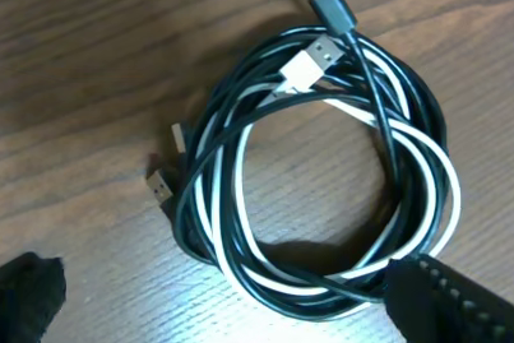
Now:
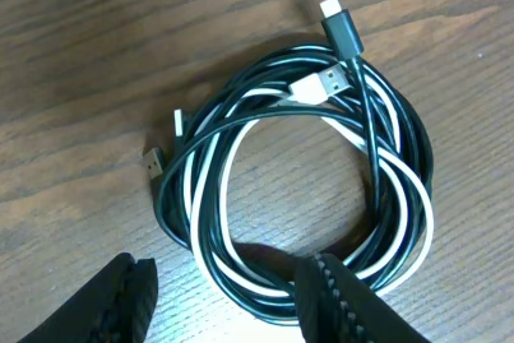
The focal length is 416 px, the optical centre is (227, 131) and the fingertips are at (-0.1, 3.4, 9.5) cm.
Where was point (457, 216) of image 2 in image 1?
[498, 210]
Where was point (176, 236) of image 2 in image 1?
[198, 255]
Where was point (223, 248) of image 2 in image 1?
[251, 258]
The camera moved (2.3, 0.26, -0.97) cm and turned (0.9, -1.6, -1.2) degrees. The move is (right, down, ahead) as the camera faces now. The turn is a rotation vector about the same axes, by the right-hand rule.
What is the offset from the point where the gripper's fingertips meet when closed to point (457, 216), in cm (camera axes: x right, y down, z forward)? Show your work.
Same point in image 1: (498, 210)
Lens distortion: small
With the camera's turn undone = (498, 210) rotated by (-0.9, 1.6, 1.2) degrees = (514, 224)
Shift in x = 514 − 457 = 57 px
Pixels from centre = 514 − 227 = 287 px
Depth = (focal length × move right − pixels from centre × move ahead) / shift = (416 × 2.3 − 287 × (-0.97)) / 57 = (956.8 − (-278.39)) / 57 = 1235.19 / 57 = 21.7 cm
Right of the camera ≈ 12.1 cm
Down from the camera ≈ 4.5 cm
From the fingertips = (right, down, depth) − fingertips = (12.1, 4.5, 21.7) − (-0.1, 3.4, 9.5) = (12.2, 1.1, 12.2) cm
Would closing now pinch that exact spot? no
